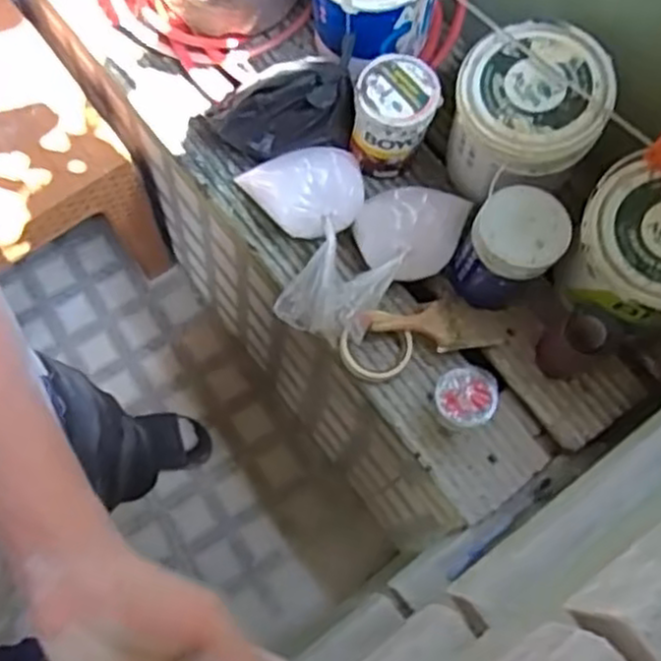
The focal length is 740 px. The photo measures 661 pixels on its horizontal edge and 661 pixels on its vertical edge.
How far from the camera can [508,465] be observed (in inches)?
39.69

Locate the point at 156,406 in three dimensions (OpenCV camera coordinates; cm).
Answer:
(-36.6, 16.0, 152.2)

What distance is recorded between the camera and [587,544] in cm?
70.2

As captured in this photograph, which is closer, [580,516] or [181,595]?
[181,595]

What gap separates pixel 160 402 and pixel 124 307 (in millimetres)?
225

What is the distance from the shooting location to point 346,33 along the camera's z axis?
3.309ft

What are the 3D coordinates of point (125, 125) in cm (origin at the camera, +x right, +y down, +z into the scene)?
(-35.2, -35.0, 123.3)

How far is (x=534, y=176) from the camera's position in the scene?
976 millimetres

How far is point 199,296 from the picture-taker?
1.594 metres

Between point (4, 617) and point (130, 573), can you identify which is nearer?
point (130, 573)

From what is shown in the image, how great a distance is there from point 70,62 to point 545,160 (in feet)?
2.690

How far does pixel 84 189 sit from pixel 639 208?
789mm

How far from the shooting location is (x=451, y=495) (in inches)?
38.86

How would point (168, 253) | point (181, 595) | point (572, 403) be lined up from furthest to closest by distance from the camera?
point (168, 253)
point (572, 403)
point (181, 595)

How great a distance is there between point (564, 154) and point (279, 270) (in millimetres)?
395

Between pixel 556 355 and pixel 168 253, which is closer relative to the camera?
pixel 556 355

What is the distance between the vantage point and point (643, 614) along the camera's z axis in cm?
42.5

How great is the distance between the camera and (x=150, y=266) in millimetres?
1545

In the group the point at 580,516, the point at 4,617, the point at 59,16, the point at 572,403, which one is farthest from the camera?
the point at 59,16

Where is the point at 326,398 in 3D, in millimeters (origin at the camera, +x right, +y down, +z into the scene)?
(-12, 111, 1217)

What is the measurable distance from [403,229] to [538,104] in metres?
0.216

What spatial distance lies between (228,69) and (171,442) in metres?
0.725

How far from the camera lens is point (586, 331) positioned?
3.147 ft
